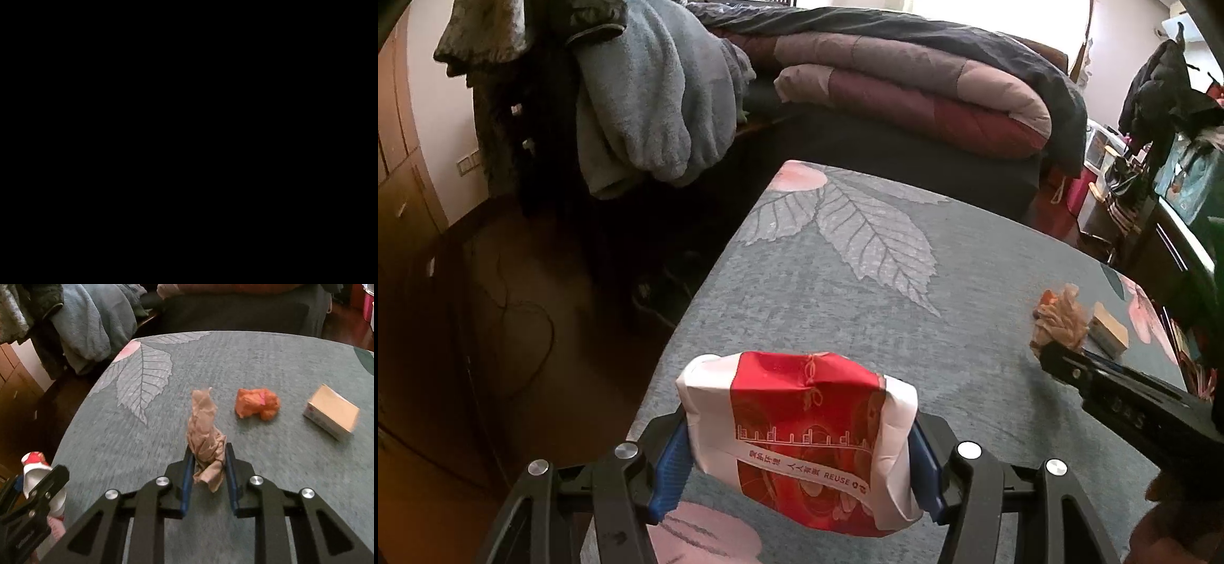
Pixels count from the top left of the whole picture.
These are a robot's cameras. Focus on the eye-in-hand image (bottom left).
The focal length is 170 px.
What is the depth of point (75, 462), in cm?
15.6
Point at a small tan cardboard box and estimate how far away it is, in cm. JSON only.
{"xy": [332, 413], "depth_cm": 12.2}
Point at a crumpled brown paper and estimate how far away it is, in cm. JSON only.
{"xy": [204, 415], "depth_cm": 10.5}
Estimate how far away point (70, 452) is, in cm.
16.7
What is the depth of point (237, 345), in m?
0.235
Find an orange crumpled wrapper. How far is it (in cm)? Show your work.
Position in the image: (257, 403)
Opposite edges: (256, 415), (259, 388)
Size in pixels = √((259 - 256)² + (415 - 388)²) = 27 px
Actual size ≈ 2.5 cm
Depth = focal length · actual size / size in pixels = 170 · 2.5 / 27 = 15.7 cm
